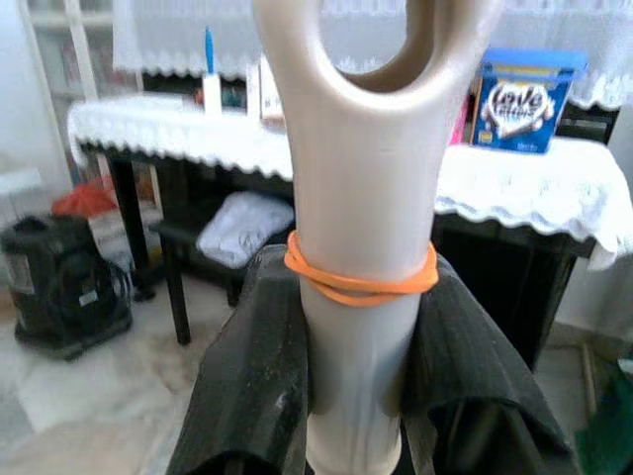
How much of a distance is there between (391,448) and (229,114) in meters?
1.080

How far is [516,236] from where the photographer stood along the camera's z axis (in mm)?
744

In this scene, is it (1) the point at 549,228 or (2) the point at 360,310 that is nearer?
(2) the point at 360,310

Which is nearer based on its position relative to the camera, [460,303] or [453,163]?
[460,303]

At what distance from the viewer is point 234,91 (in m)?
1.154

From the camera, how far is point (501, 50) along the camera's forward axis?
730mm

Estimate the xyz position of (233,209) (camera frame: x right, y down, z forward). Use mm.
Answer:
(-227, -70, 1045)

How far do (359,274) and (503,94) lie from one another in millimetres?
823

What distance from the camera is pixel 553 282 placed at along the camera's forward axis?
2.802ft

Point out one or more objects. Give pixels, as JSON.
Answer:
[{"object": "orange rubber band", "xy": [362, 281]}]

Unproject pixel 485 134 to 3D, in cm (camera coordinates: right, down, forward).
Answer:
(32.5, -20.3, 79.7)

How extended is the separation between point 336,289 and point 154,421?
1.219 m

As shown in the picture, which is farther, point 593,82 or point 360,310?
point 593,82

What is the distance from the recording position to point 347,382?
2.76 inches

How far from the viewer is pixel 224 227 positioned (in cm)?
100.5

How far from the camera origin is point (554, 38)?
86.1 centimetres

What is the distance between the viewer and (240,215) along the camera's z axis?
102.8cm

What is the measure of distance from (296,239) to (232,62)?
1.284 metres
